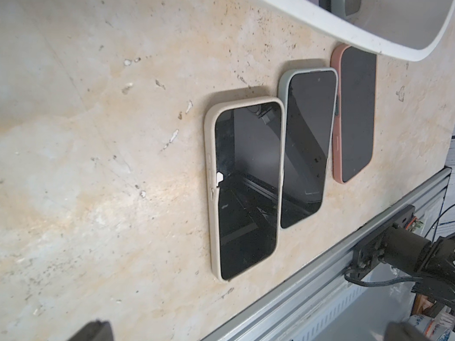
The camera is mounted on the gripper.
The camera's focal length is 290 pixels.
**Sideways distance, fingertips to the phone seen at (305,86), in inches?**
Right 2.4 inches

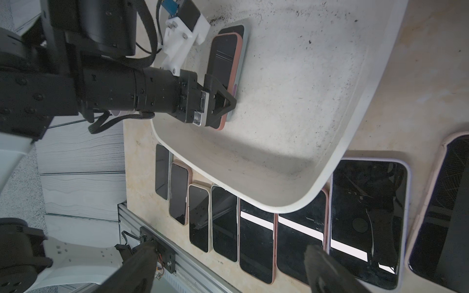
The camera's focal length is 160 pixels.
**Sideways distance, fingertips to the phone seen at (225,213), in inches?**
Left 0.6 inches

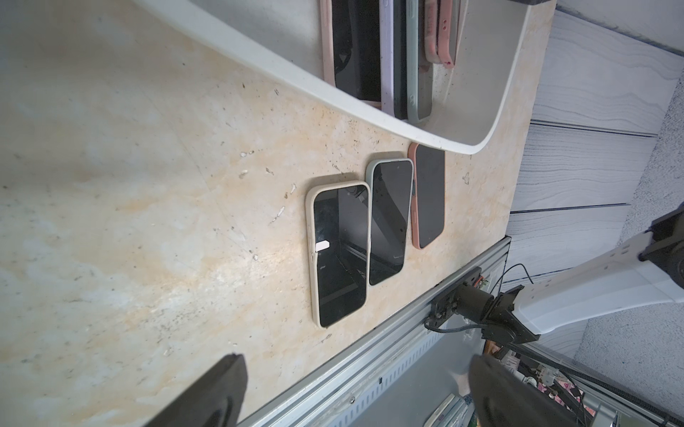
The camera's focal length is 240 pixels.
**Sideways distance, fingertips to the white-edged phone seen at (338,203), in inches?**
Left 0.4 inches

